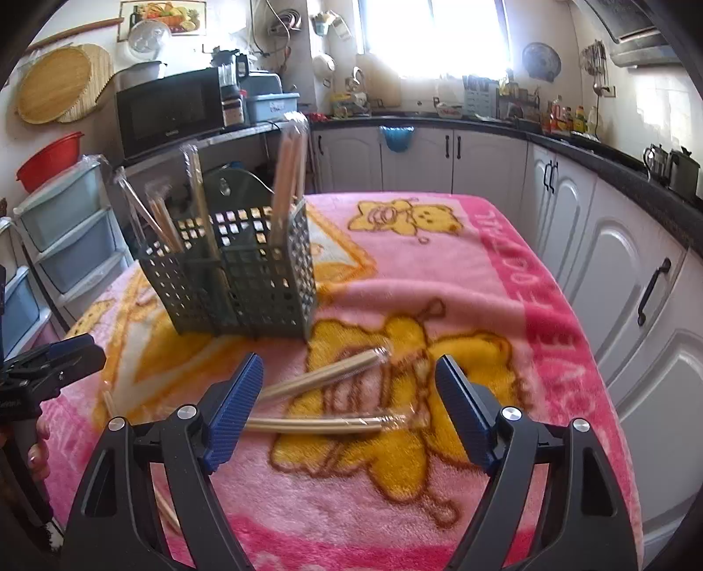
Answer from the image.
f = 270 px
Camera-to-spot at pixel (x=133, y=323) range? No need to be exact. around 0.30 metres
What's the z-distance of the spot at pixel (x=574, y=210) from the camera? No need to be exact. around 0.57 metres
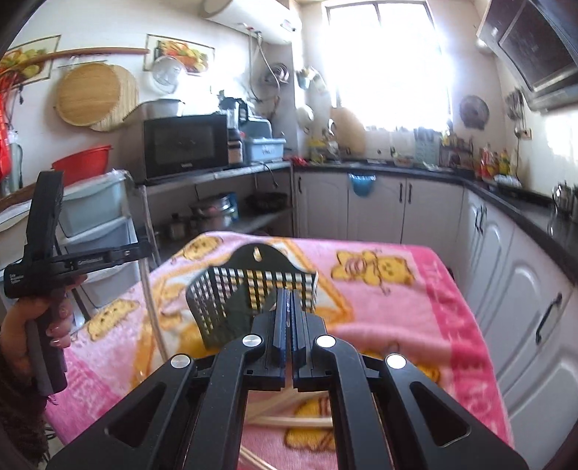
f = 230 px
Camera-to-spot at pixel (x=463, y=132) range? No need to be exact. around 1.35 metres
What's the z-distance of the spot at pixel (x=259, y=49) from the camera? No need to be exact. around 1.45 metres
